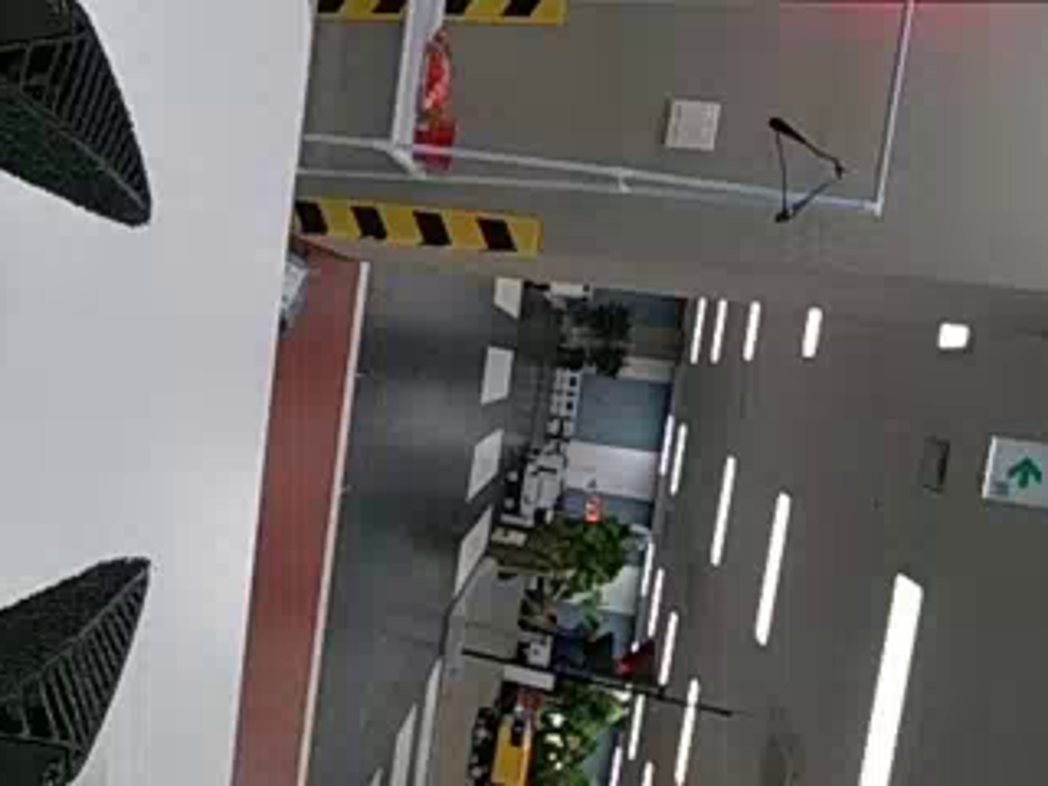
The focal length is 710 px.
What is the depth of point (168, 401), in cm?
35.6
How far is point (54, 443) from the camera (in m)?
0.284
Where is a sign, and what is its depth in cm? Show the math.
Location: (1026, 466)
Edge pixels: (1021, 502), (1030, 444)
Size in the image = √((1030 − 1021)² + (502 − 444)²) = 59 px
Actual size ≈ 20.7 cm
Distance from the camera = focal length × actual size ÷ size in the image = 710 × 20.7 ÷ 59 = 249.1 cm
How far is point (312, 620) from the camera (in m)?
3.032
